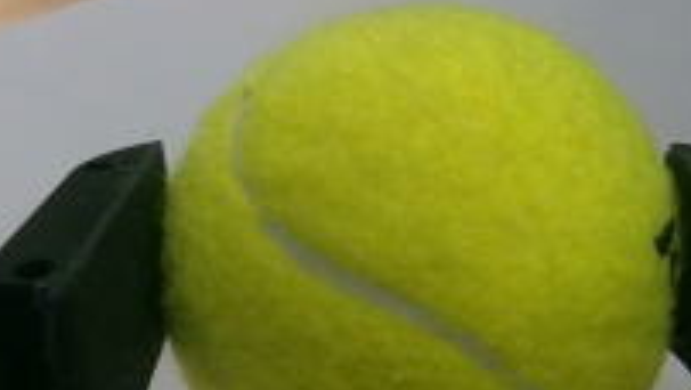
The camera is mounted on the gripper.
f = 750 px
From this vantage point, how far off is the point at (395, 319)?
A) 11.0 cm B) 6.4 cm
B)
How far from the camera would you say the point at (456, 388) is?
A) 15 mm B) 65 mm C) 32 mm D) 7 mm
B)
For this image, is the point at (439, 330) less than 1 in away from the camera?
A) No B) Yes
A)
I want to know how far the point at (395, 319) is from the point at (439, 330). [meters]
0.004 m
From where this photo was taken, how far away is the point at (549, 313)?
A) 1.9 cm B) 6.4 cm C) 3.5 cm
B)
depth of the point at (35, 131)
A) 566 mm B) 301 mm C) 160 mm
B)
